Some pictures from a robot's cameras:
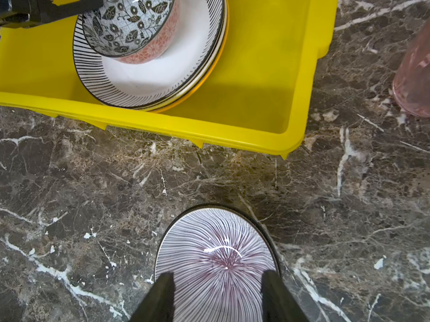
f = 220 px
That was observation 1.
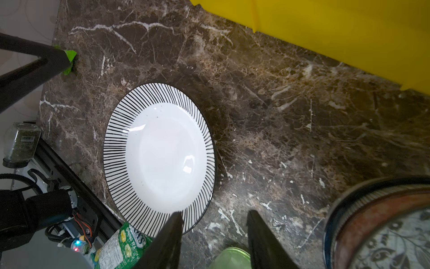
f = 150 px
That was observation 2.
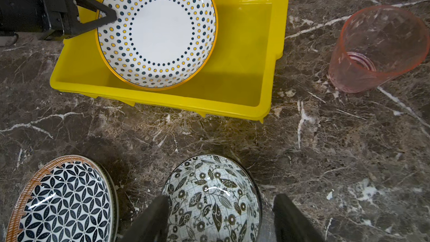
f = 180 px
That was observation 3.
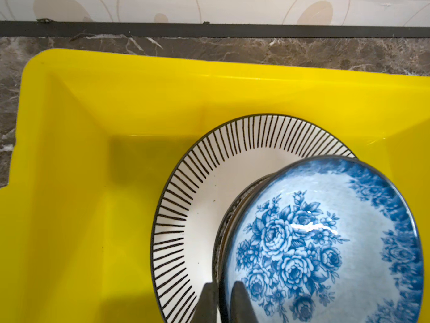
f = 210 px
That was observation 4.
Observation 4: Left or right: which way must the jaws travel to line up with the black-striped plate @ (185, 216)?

Left.

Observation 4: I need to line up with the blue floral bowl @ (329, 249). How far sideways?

7.4 centimetres right.

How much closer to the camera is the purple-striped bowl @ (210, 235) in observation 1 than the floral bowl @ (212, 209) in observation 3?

3.3 centimetres.

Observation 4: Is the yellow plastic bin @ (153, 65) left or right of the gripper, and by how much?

4.3 centimetres left.

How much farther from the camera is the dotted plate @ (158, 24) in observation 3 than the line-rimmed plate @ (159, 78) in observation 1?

5.7 centimetres.

